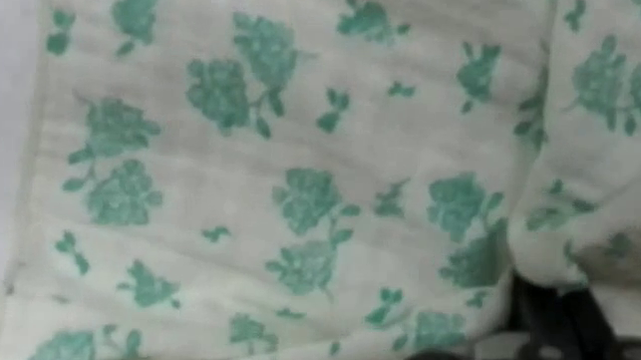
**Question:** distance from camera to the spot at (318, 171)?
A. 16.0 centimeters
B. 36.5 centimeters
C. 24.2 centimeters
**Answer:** A. 16.0 centimeters

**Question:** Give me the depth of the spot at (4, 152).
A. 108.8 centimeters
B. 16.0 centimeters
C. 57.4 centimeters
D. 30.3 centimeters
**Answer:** B. 16.0 centimeters

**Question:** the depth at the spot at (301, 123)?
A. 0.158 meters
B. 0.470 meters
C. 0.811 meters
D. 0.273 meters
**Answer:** A. 0.158 meters

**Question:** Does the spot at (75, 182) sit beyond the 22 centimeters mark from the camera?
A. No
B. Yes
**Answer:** A. No

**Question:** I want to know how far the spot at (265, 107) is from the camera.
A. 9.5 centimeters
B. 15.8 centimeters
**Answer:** B. 15.8 centimeters

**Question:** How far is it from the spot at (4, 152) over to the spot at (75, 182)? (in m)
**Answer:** 0.014 meters

